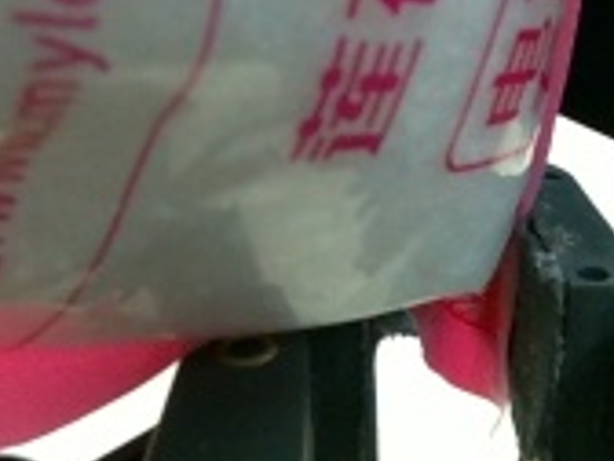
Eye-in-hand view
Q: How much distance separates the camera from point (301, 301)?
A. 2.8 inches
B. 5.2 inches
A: A
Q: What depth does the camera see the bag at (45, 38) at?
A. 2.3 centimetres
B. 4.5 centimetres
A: B
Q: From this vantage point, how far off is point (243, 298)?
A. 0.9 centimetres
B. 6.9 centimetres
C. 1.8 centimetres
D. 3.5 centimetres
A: B
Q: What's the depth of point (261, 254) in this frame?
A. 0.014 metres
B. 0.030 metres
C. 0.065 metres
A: C
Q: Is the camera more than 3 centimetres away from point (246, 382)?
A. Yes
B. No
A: A
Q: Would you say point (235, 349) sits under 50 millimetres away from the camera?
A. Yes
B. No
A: B
